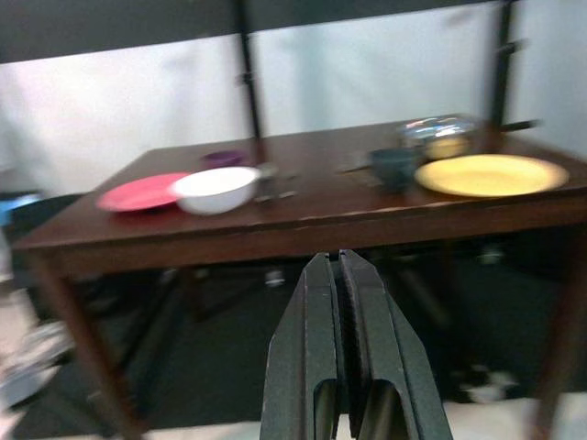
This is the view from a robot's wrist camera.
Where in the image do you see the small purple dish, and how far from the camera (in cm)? (223, 159), 75.3 centimeters
